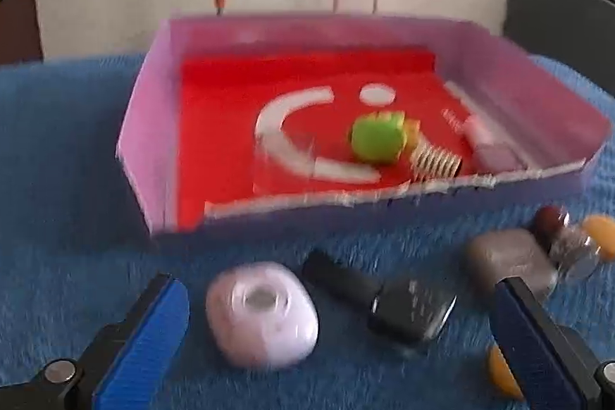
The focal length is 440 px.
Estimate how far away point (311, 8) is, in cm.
145.0
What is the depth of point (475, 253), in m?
0.227
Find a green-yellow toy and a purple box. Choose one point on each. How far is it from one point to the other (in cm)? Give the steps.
Green-yellow toy: at (380, 136), depth ≈ 29.8 cm
Purple box: at (549, 123), depth ≈ 34.0 cm
Gap in the image plane ≈ 15.2 cm
Depth gap = 34.0 - 29.8 = 4.2 cm
Distance = √(gap in the image plane² + depth gap²) = √(15.2² + 4.2²) = 15.8 cm
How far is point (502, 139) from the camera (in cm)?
36.5
